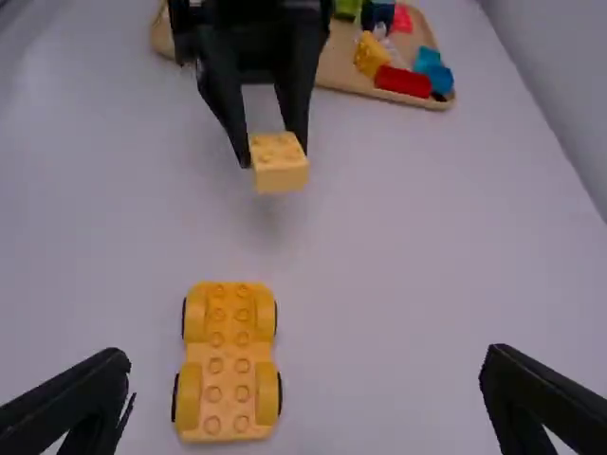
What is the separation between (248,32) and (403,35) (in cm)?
42.5

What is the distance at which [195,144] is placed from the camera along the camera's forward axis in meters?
0.35

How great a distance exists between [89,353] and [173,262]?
7.9cm

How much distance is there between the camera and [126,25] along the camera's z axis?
16.87 inches

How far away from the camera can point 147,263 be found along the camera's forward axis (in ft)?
0.89

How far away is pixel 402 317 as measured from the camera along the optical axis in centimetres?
29.2

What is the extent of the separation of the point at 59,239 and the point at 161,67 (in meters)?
0.23

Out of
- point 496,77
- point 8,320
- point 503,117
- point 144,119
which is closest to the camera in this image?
point 8,320

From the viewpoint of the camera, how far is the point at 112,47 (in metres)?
0.40

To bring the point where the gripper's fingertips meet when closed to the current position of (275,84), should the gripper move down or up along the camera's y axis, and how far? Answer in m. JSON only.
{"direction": "up", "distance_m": 0.142}

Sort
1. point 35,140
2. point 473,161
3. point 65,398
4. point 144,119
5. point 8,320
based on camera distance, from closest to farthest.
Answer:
point 65,398, point 8,320, point 35,140, point 144,119, point 473,161

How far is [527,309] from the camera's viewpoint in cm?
32.3

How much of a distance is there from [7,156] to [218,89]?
20.4 centimetres

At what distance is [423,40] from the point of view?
0.57 m

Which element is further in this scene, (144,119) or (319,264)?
(144,119)

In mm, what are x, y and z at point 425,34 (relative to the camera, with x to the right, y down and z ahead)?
(190, -310, 580)

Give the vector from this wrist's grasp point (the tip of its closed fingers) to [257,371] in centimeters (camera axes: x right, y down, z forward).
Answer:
(-2.9, 4.8, 12.7)

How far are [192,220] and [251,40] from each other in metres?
0.14

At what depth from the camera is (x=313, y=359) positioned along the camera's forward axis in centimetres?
25.8

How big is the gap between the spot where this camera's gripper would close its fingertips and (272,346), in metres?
0.17

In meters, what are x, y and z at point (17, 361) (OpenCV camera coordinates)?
(-0.171, 0.077, 0.219)

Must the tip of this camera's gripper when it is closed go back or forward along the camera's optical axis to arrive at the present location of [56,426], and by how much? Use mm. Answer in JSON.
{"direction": "back", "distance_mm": 26}

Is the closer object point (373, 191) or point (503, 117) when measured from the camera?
point (373, 191)

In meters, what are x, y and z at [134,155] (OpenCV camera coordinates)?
(-0.149, -0.066, 0.324)

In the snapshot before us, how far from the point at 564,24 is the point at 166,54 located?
0.56m

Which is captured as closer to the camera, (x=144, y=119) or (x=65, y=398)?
(x=65, y=398)

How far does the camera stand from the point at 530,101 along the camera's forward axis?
0.54m
